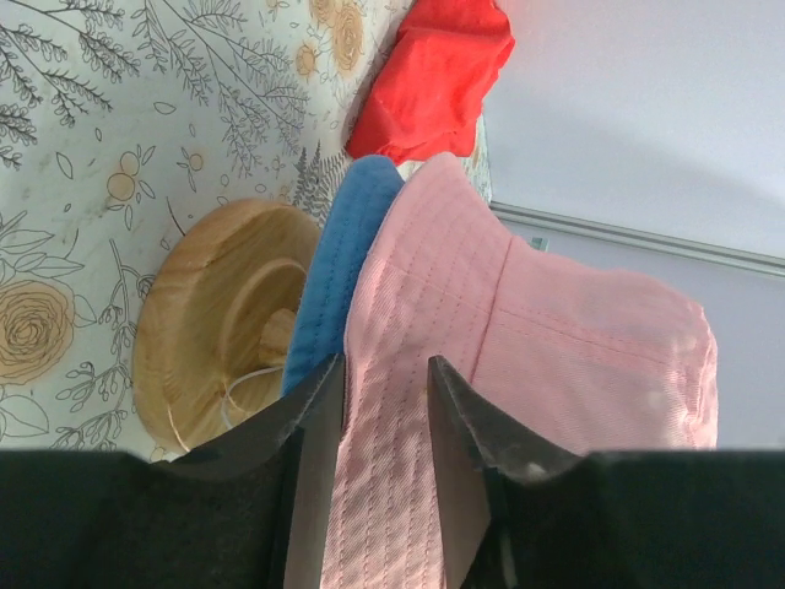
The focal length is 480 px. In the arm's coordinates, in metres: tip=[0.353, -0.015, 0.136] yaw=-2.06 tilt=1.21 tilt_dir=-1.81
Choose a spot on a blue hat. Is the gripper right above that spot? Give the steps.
Blue hat: pixel (372, 184)
Spot straight below the gripper: (365, 355)
Offset right in the image: about 0.063 m
Offset up in the image: about 0.029 m
Image right, in the arm's axes = (cos(yaw), sin(yaw)) = (cos(-2.06), sin(-2.06)) = (-0.470, -0.883)
Image up, in the arm's axes = (-sin(yaw), cos(yaw)) = (0.883, -0.470)
Move = offset right * image right + offset up * image up = 0.063 * (-0.470, -0.883) + 0.029 * (0.883, -0.470) = (-0.004, -0.069) m
Target = tip + move = (0.353, -0.015) + (-0.004, -0.069) = (0.349, -0.084) m
Distance to move = sqrt((-0.004)^2 + (-0.069)^2) = 0.069 m
Lined up (within 0.02 m)? 0.069 >= 0.02, so no
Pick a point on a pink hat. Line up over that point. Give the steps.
Pink hat: pixel (597, 358)
Spot straight below the gripper: (365, 355)
Offset right in the image: about 0.051 m
Offset up in the image: about -0.021 m
Image right, in the arm's axes = (cos(yaw), sin(yaw)) = (cos(-2.06), sin(-2.06)) = (-0.470, -0.883)
Image up, in the arm's axes = (-sin(yaw), cos(yaw)) = (0.883, -0.470)
Move = offset right * image right + offset up * image up = 0.051 * (-0.470, -0.883) + (-0.021) * (0.883, -0.470) = (-0.043, -0.035) m
Target = tip + move = (0.353, -0.015) + (-0.043, -0.035) = (0.310, -0.050) m
Distance to move = sqrt((-0.043)^2 + (-0.035)^2) = 0.055 m
Already lined up (within 0.02 m)? 0.055 >= 0.02, so no
